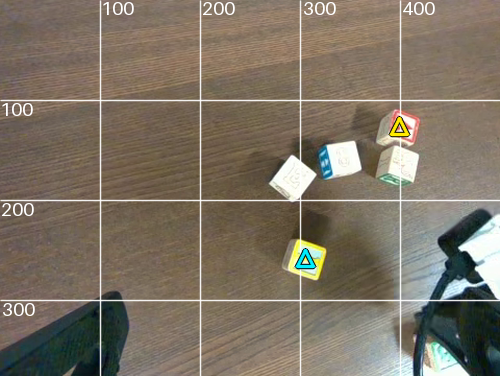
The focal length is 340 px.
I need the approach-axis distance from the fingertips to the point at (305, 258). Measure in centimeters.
18 cm.

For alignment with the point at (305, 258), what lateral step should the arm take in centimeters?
Right: 1 cm.

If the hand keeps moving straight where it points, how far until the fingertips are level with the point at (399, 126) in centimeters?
27 cm.

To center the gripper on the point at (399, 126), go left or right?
Right.

